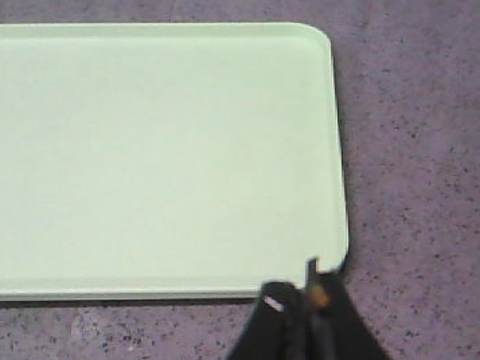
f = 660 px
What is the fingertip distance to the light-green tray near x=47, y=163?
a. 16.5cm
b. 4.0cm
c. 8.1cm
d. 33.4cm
d
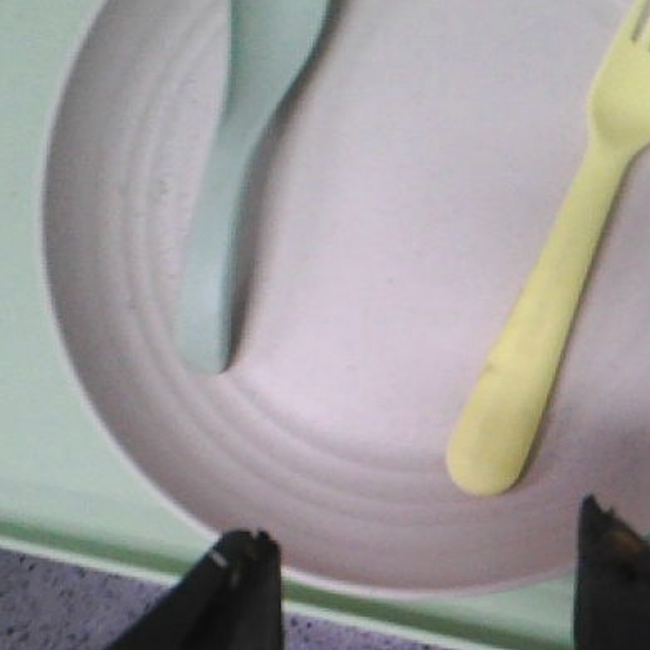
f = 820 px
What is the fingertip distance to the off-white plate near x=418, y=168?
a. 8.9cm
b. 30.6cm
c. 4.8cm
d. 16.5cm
d
